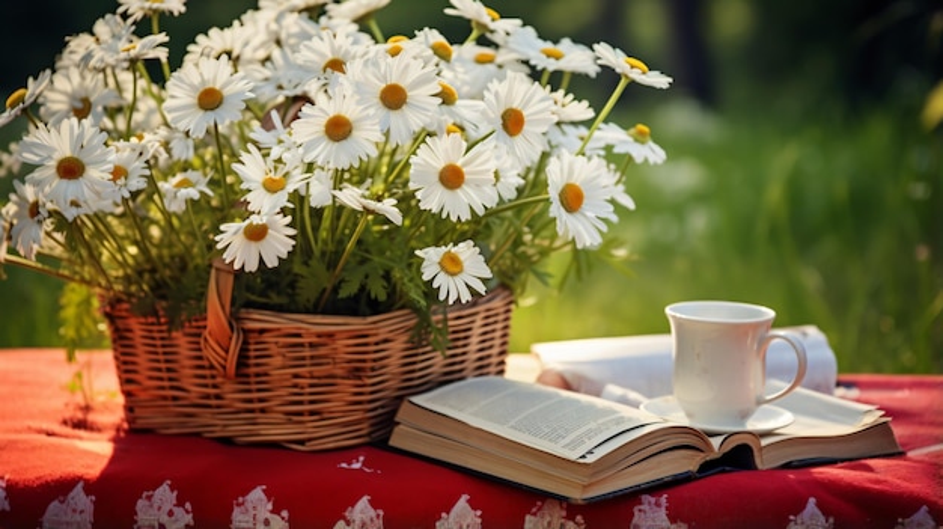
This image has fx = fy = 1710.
Which is bigger in real life, the open book or the wicker basket? Use a full sentence.
Of the open book and the wicker basket, the one you would call bigger is the open book.
Any idea how far the open book seen at column 616, row 436 is from the wicker basket seen at column 294, row 369 in cm? Use a full sentence.
From the open book seen at column 616, row 436 to the wicker basket seen at column 294, row 369 it is 24 centimeters.
How wide is the white ceramic mug from the gripper's point of view in cm? Use a full sentence.
From the image, the width of the white ceramic mug is estimated at 9 centimeters.
Please compute the straight-line distance between the white napkin seen at column 654, row 365 and the white ceramic mug seen at column 725, row 359. Answer in cm. Use a full sentence.
The estimated distance from the white ceramic mug seen at column 725, row 359 to the white napkin seen at column 654, row 365 is 17 centimeters.
What's the z-distance of the open book from the camera in cm? Use a full sentence.
Along the camera's viewing axis, the open book is 116 centimeters out.
